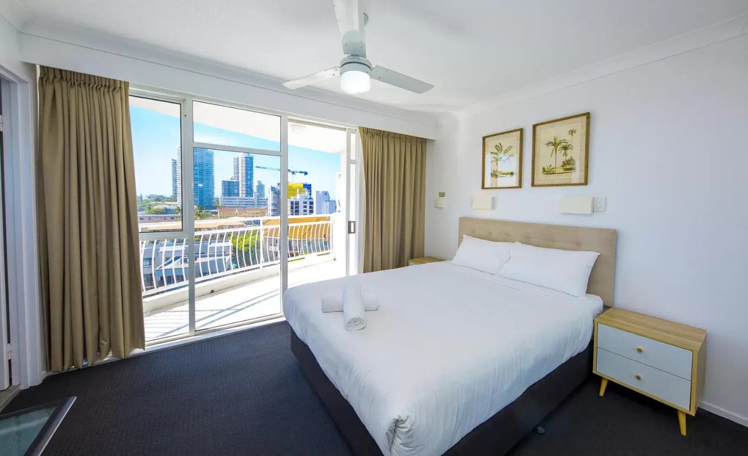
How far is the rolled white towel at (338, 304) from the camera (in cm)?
198.9
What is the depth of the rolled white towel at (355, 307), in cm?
177.8
